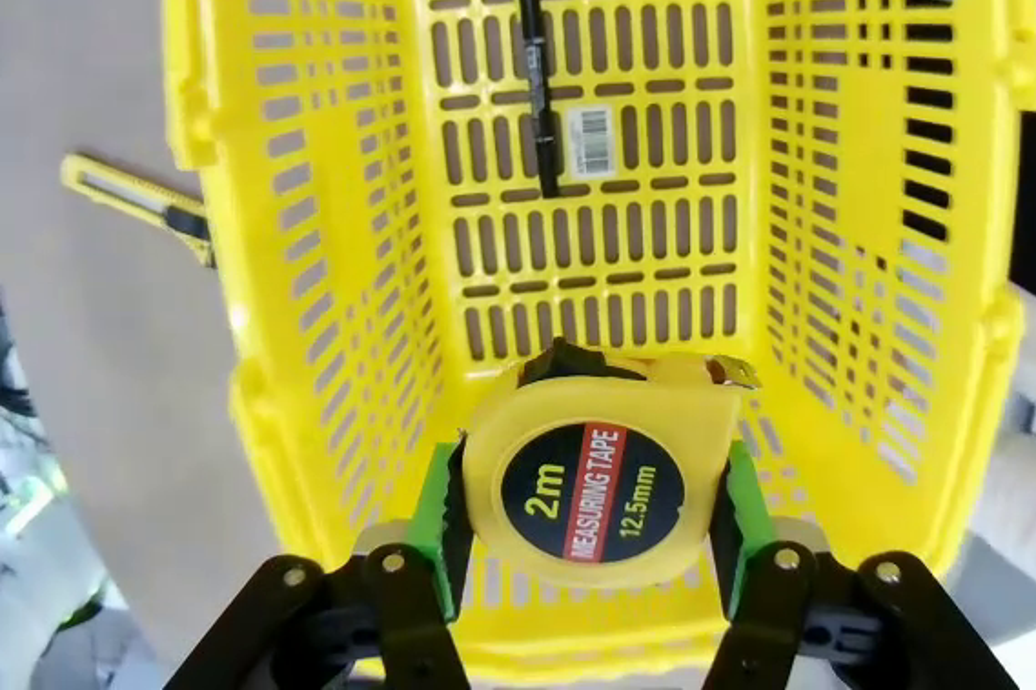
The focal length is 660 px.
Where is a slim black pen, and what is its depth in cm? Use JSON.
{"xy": [538, 81], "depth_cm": 32.8}
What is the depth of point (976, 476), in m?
0.21
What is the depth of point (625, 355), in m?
0.39
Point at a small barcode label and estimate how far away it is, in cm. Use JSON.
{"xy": [596, 144], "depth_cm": 35.1}
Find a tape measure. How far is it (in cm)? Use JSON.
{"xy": [592, 488], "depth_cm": 12.3}
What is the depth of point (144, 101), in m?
0.33
